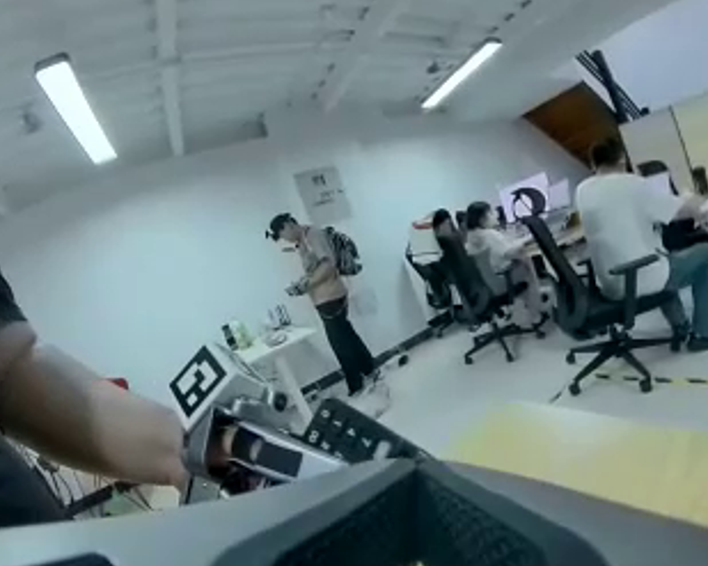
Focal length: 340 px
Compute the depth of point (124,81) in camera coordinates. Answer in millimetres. approximately 2149 mm
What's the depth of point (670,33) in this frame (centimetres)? approximately 359.1 cm
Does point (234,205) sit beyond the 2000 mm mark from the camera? yes
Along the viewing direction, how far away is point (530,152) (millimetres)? approximately 4956 mm
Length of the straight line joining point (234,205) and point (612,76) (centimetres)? approximately 653.8 cm
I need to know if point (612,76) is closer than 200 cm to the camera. no
